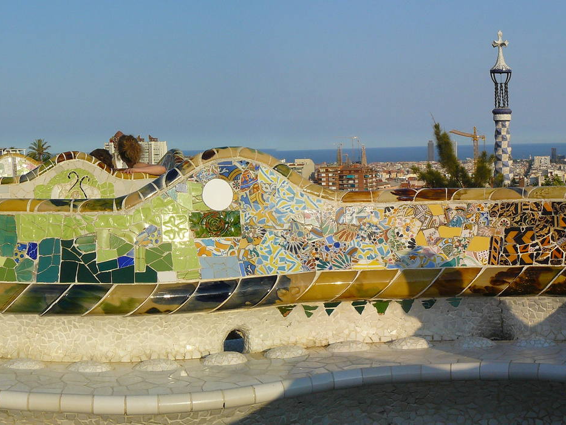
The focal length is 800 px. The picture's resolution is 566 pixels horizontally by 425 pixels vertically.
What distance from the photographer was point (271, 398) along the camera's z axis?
3.96 meters

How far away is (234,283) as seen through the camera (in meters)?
4.49

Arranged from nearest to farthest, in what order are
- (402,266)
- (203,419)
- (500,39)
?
(203,419)
(402,266)
(500,39)

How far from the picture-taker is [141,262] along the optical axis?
14.8 ft

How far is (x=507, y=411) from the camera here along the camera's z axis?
4.19 meters

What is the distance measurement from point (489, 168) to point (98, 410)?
958 inches

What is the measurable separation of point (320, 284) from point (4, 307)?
1.77m

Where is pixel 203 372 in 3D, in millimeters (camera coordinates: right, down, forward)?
(-426, 854, 4287)

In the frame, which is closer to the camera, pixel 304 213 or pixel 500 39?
pixel 304 213

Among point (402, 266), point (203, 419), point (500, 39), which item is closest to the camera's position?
point (203, 419)

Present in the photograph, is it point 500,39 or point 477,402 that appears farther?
point 500,39

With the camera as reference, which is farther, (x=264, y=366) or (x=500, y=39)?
(x=500, y=39)

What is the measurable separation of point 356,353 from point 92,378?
4.75 feet

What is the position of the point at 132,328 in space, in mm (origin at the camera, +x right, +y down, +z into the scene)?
(-845, 652, 4518)

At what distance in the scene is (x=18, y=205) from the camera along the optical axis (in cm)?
460

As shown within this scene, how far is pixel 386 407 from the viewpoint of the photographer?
13.8 feet

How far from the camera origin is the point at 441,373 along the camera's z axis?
4117 millimetres

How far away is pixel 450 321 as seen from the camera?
15.7 feet

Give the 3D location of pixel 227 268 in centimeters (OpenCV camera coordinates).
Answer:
(-32, 32, 457)

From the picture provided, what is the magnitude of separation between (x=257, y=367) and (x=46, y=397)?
110cm

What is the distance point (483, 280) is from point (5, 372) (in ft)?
8.93

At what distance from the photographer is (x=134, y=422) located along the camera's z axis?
3951 millimetres

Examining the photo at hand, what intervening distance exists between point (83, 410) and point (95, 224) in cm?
111
